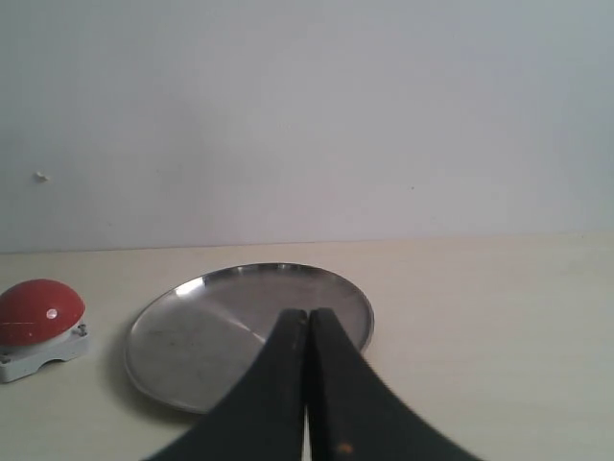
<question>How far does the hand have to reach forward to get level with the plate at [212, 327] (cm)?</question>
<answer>I'd say 33.2 centimeters.</answer>
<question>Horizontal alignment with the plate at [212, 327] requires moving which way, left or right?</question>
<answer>Easy: left.</answer>
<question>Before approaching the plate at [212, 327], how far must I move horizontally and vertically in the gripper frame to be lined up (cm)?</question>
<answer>You'd move 9.5 centimeters to the left and 21.9 centimeters down.</answer>
